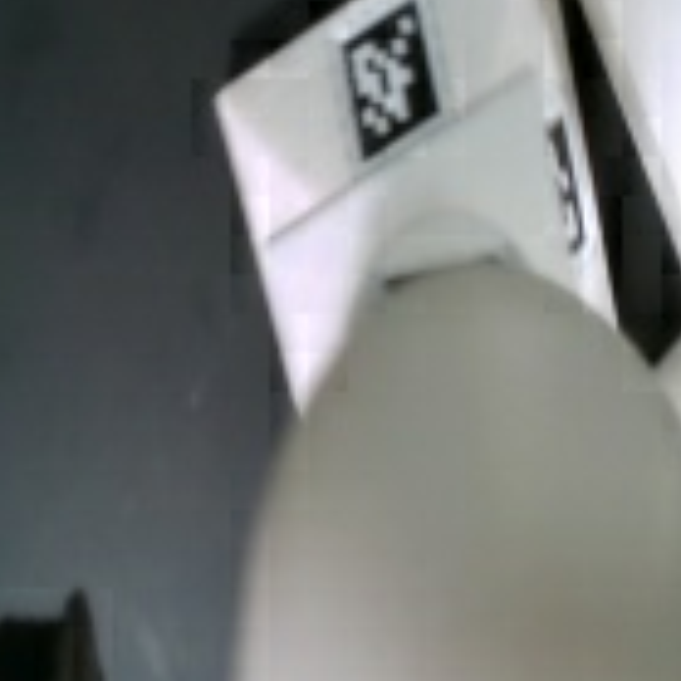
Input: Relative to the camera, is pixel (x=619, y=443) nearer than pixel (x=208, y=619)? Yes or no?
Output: yes
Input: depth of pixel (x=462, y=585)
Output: roughly 0.085 m
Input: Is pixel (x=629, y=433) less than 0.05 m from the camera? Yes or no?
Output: no
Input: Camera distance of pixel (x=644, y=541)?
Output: roughly 0.085 m
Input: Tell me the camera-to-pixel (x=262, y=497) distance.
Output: roughly 0.226 m
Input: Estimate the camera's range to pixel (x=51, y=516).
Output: roughly 0.230 m
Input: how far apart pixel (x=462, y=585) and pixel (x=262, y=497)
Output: roughly 0.145 m
